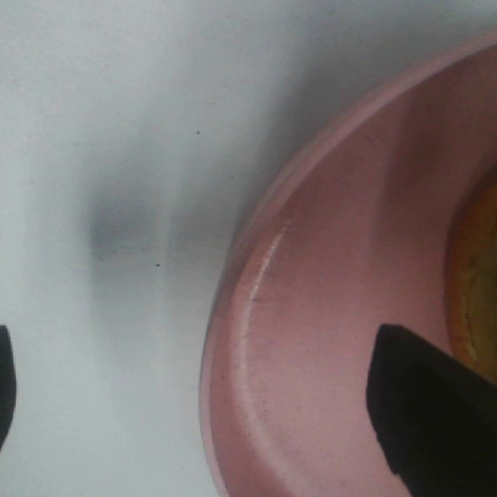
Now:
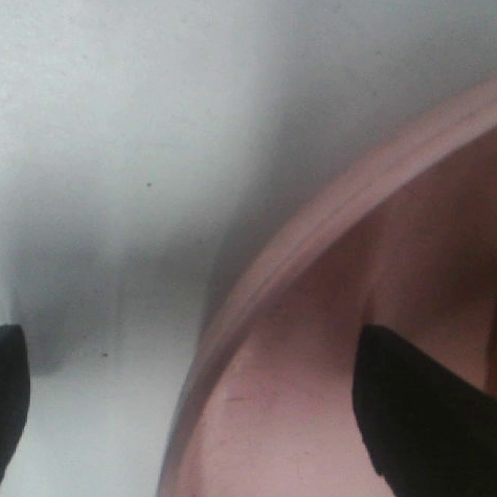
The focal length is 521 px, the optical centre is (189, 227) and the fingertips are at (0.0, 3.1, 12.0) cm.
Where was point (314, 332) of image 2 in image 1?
[314, 244]
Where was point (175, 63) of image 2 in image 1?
[220, 45]
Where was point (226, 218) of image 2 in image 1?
[252, 159]
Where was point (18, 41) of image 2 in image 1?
[116, 27]
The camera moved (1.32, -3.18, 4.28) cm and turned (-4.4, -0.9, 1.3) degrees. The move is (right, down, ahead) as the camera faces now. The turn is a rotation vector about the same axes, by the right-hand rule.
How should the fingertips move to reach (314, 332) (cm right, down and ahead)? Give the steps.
Match in image 1: (314, 244)
Lens distortion: small
Without the rotation = (314, 244) rotated by (4.4, 0.9, -1.3) degrees = (323, 201)
Parallax in y = 201 - 332 = -131 px
Pixels from centre = 201 - 227 = -26 px
Depth = (focal length × move down - pixels from centre × move ahead) / parallax = (521 × (-3.18) - (-26) × 4.28) / (-131) = (-1656.78 - (-111.28)) / (-131) = -1545.5 / (-131) = 11.8 cm
Right of the camera = (x - centre x) × depth / focal length = (314 - 189) × 11.8 / 521 = 2.8 cm
Down from the camera = (y - centre y) × depth / focal length = (332 - 227) × 11.8 / 521 = 2.4 cm
Offset = (right, down, depth) - fingertips = (2.8, 2.4, 11.8) - (0.0, 3.1, 12.0) = (2.8, -0.7, -0.2) cm
Would closing now pinch that exact spot? maybe
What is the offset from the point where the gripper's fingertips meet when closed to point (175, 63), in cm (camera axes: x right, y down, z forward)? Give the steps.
Match in image 1: (220, 45)
Lens distortion: small
Without the rotation = (220, 45) rotated by (4.4, 0.9, -1.3) degrees = (225, -2)
Parallax in y = -2 - 63 = -65 px
Pixels from centre = -2 - 227 = -229 px
Depth = (focal length × move down - pixels from centre × move ahead) / parallax = (521 × (-3.18) - (-229) × 4.28) / (-65) = (-1656.78 - (-980.12)) / (-65) = -676.66 / (-65) = 10.4 cm
Right of the camera = (x - centre x) × depth / focal length = (175 - 189) × 10.4 / 521 = -0.3 cm
Down from the camera = (y - centre y) × depth / focal length = (63 - 227) × 10.4 / 521 = -3.3 cm
Offset = (right, down, depth) - fingertips = (-0.3, -3.3, 10.4) - (0.0, 3.1, 12.0) = (-0.3, -6.4, -1.6) cm
Would closing now pinch that exact spot? no
